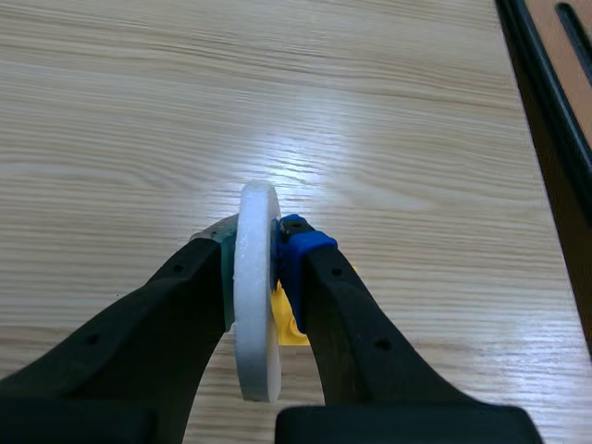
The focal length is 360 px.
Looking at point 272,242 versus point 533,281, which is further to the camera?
point 533,281

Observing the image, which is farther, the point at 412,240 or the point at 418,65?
the point at 418,65

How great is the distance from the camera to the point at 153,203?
0.204m

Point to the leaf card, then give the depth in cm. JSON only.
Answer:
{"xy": [257, 319], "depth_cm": 8.9}

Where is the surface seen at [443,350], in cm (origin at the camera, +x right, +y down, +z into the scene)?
(8.1, 7.4, 20.5)

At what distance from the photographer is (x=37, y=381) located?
55mm

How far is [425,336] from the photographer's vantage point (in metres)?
0.206

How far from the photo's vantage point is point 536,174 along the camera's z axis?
0.270m

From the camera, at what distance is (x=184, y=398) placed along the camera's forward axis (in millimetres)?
90

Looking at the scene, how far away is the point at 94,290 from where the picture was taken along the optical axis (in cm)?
18.1

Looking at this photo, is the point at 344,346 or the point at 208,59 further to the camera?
the point at 208,59

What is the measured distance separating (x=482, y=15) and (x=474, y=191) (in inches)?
7.55

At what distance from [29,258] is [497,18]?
41.1 centimetres

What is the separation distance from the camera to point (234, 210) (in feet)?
0.695

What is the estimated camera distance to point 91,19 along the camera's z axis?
0.242 meters

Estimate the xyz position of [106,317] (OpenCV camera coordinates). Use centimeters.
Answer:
(-3.8, 1.9, 7.1)

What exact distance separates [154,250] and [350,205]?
0.118 metres

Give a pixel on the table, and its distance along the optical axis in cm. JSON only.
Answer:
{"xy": [388, 111], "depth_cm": 26.4}

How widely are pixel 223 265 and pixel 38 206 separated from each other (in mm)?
145
